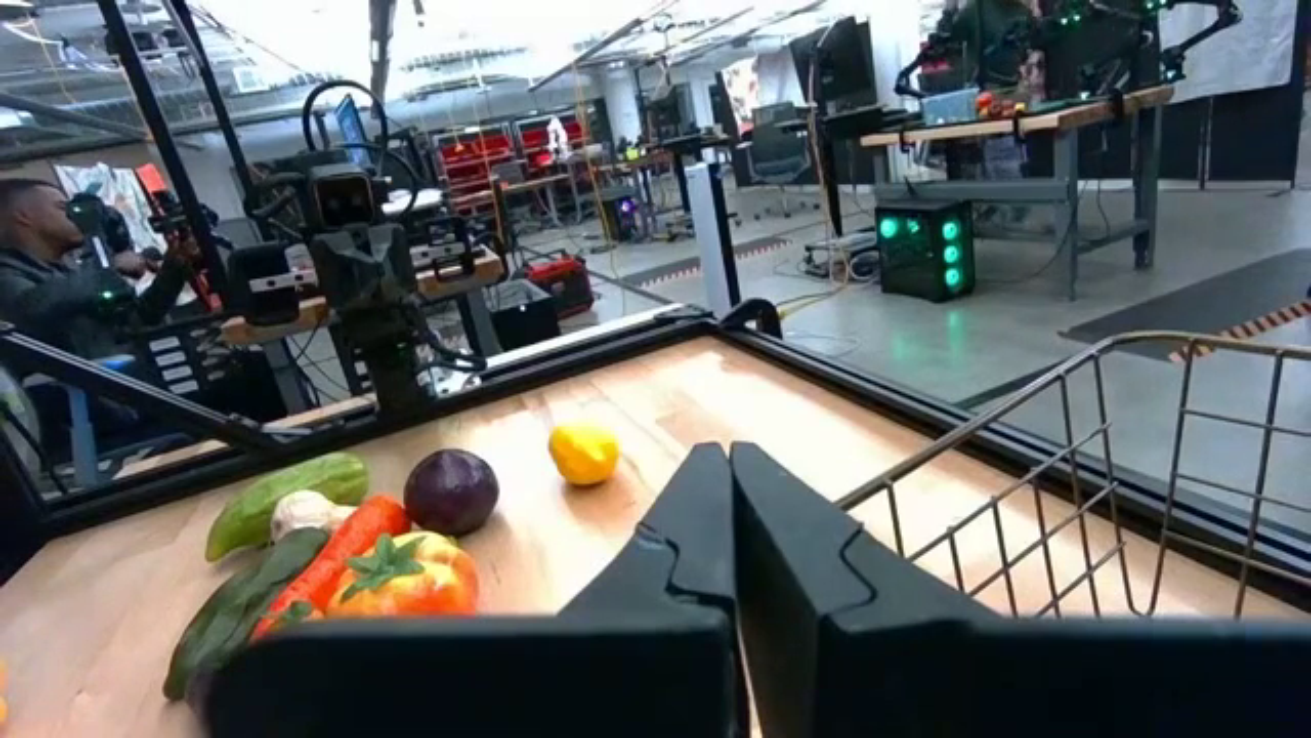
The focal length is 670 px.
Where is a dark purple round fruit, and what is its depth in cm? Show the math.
Position in the image: (453, 490)
Edge pixels: (413, 473), (490, 512)
Apparent size = √((490 - 413)² + (512 - 473)²) = 86 px
Real size ≈ 6.3 cm
Depth = focal length · real size / apparent size = 670 · 6.3 / 86 = 49.1 cm
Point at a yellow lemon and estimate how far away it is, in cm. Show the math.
Position in the image: (584, 447)
Edge pixels: (552, 455), (617, 455)
Apparent size = 617 - 552 = 65 px
Real size ≈ 5.1 cm
Depth = focal length · real size / apparent size = 670 · 5.1 / 65 = 52.6 cm
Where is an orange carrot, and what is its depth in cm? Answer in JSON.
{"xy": [349, 540], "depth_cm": 45.3}
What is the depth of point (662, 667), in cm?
3.5
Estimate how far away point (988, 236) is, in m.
4.330
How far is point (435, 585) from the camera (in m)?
0.341
